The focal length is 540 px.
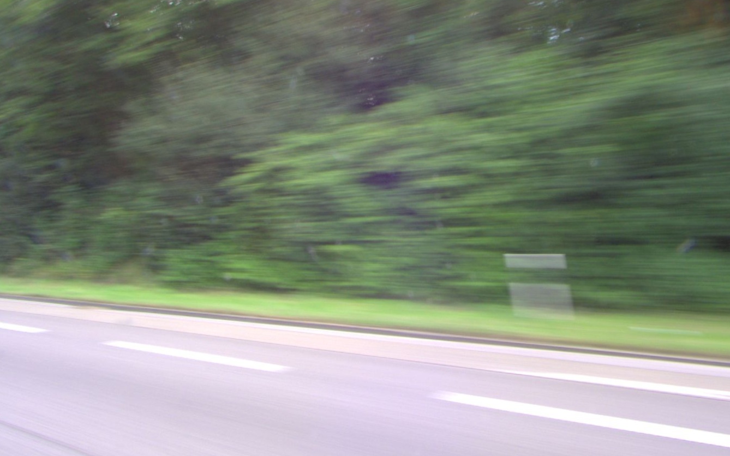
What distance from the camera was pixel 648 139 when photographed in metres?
9.51

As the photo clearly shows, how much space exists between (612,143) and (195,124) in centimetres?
1166

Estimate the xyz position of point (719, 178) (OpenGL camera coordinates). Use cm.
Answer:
(606, 83, -886)

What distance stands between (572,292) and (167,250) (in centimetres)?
1252

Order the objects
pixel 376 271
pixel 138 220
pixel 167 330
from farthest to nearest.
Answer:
pixel 138 220
pixel 376 271
pixel 167 330

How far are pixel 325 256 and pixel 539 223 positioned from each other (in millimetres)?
5508

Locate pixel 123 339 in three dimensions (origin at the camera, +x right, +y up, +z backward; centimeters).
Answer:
(-402, -178, -909)

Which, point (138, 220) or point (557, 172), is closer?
point (557, 172)

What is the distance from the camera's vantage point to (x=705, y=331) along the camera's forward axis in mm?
7897

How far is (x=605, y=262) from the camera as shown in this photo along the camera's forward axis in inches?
402

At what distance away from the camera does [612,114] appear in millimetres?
10015

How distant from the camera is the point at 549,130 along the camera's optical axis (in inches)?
439

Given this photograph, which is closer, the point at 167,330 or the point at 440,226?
the point at 167,330

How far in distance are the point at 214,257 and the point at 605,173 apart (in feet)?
36.0

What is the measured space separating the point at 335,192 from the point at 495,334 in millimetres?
6114

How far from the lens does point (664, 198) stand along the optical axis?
936 cm

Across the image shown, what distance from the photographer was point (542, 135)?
11117 mm

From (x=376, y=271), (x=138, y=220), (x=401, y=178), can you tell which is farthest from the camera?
(x=138, y=220)

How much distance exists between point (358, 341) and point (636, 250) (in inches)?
212

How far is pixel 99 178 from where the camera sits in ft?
86.1

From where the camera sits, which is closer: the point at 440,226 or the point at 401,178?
the point at 440,226

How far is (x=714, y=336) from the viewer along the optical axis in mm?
7207

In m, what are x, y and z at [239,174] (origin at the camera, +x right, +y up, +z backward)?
(-3.75, 1.54, -16.40)
